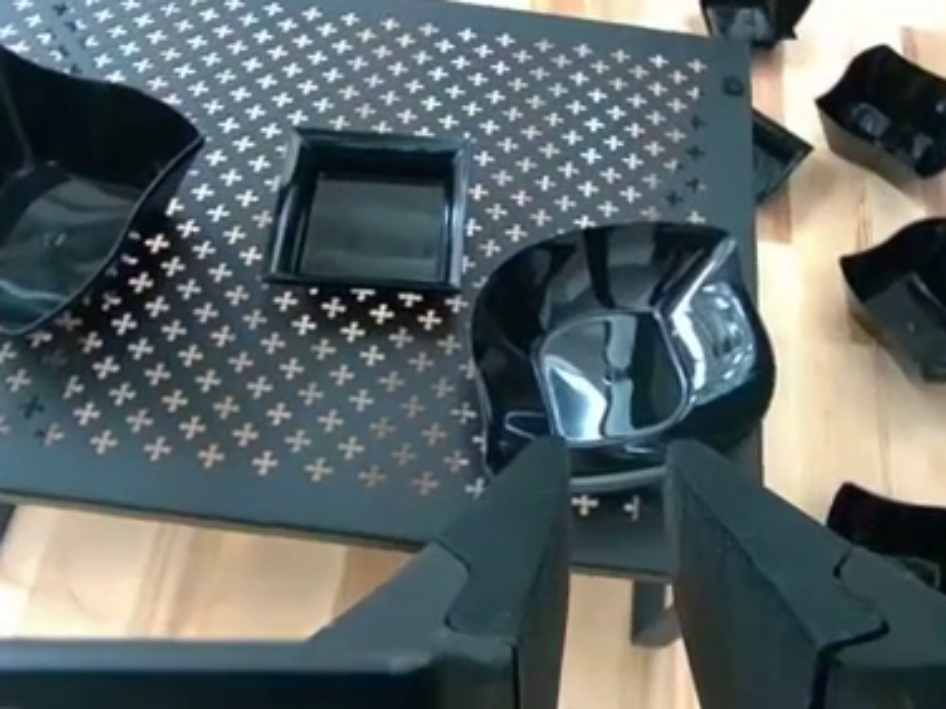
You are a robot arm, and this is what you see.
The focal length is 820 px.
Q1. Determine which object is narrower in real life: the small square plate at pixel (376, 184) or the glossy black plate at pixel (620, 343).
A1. The small square plate

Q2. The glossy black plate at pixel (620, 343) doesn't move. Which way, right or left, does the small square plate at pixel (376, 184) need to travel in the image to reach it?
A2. Right

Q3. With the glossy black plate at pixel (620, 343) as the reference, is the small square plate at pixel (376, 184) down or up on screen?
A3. Up

